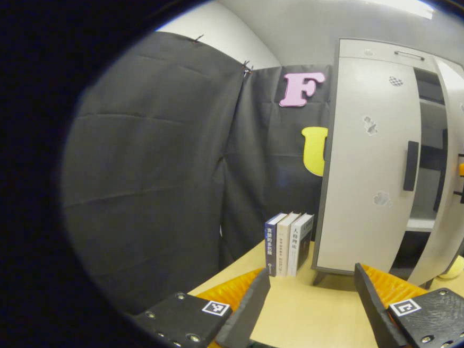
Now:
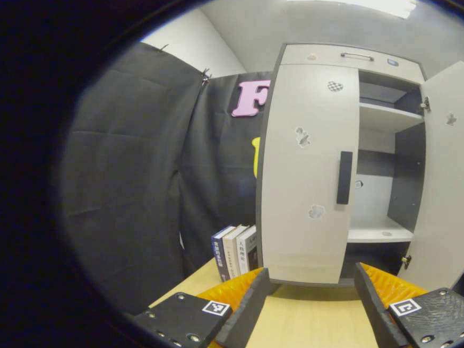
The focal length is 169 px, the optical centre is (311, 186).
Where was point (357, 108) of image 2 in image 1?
[417, 102]
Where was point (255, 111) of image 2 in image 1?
[303, 102]
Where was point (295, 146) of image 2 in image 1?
[364, 133]
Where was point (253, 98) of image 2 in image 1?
[300, 89]
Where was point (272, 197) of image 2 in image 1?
[340, 182]
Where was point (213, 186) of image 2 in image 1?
[260, 175]
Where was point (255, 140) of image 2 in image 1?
[305, 130]
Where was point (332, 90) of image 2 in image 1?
[394, 85]
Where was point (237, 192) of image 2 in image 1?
[284, 181]
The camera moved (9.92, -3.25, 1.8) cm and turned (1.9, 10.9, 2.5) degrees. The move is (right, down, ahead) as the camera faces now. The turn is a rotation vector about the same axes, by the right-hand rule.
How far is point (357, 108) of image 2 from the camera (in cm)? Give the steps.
Same point in image 1: (417, 102)
Lens distortion: too large to triangulate
Estimated depth ~ 43.5 cm
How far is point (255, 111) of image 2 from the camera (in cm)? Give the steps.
Same point in image 1: (303, 102)
Lens distortion: too large to triangulate
Estimated depth ~ 95.3 cm
